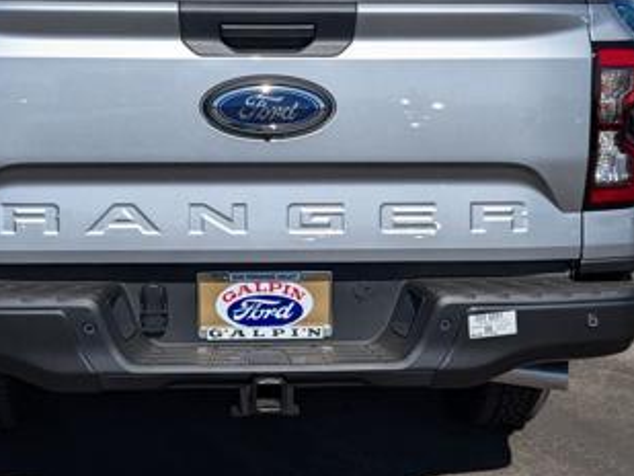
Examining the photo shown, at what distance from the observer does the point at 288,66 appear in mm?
2677

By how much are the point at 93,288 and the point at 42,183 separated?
1.02ft

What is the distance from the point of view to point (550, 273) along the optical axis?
2.94 metres

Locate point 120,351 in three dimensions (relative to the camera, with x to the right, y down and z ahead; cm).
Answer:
(-53, 31, 273)

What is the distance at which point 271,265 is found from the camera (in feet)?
9.17

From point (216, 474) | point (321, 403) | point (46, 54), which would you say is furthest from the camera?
point (321, 403)

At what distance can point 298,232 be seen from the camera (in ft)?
9.08

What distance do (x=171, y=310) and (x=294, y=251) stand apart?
1.24 ft

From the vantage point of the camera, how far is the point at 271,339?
2.86m

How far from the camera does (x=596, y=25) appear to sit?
2858mm

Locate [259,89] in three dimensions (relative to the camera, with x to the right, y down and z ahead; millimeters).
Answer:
(-152, -395, 2678)

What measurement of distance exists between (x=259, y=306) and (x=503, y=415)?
1553mm

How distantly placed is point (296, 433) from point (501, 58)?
193 centimetres

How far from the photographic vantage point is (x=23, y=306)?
264 cm

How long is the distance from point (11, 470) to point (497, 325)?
74.8 inches

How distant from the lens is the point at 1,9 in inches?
101

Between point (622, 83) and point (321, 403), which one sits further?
point (321, 403)

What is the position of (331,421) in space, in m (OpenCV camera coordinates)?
(0.05, 0.75, 4.24)

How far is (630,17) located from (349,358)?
29.0ft

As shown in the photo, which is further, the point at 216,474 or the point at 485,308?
the point at 216,474

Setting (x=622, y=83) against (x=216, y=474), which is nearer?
(x=622, y=83)

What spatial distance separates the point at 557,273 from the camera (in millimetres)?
2948

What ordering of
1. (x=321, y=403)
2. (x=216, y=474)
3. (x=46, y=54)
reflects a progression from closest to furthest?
(x=46, y=54) → (x=216, y=474) → (x=321, y=403)
